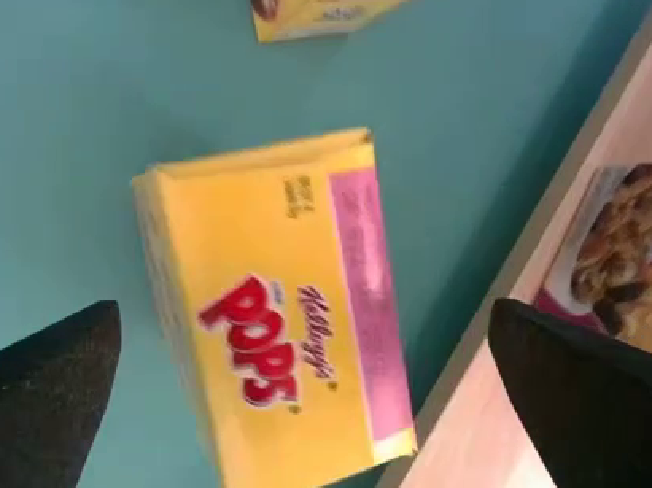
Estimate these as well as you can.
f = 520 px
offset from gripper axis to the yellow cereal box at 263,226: left: 0.01 m and up: 0.03 m
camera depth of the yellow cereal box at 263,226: 0.09 m
